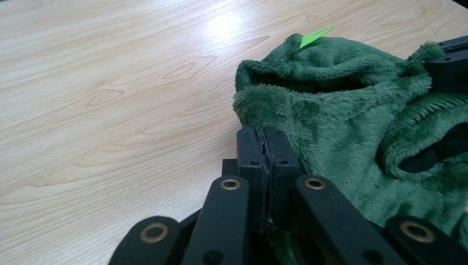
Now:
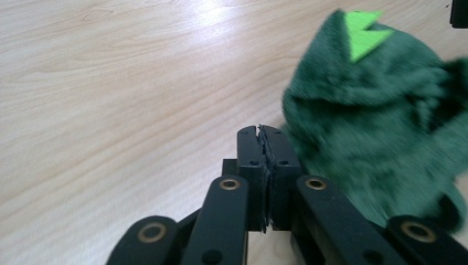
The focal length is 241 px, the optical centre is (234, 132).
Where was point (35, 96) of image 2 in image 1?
[20, 226]
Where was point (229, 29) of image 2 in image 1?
hidden
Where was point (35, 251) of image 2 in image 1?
out of view
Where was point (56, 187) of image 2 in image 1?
out of view
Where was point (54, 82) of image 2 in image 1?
[47, 201]
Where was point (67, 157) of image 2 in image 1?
out of view
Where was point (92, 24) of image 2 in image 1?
[98, 111]
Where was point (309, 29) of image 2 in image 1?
hidden
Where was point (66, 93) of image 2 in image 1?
[61, 219]
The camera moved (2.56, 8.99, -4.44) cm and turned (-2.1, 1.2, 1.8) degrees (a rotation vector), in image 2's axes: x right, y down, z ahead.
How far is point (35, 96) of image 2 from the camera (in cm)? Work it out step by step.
In image 1: (20, 226)
Lens distortion: small
Without the rotation = (20, 226) rotated by (2.1, -1.2, -1.8) degrees = (17, 224)
Disparity in y = 224 - 96 = 128 px
Pixels from centre = 224 - 132 = 92 px
Depth = (focal length × move down - pixels from centre × move ahead) / disparity = (241 × 8.99 - 92 × (-4.44)) / 128 = (2166.59 - (-408.48)) / 128 = 2575.07 / 128 = 20.1 cm
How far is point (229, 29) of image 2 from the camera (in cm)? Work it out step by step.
In image 1: hidden, so can't triangulate
Depth by eye ≈ 26.3 cm
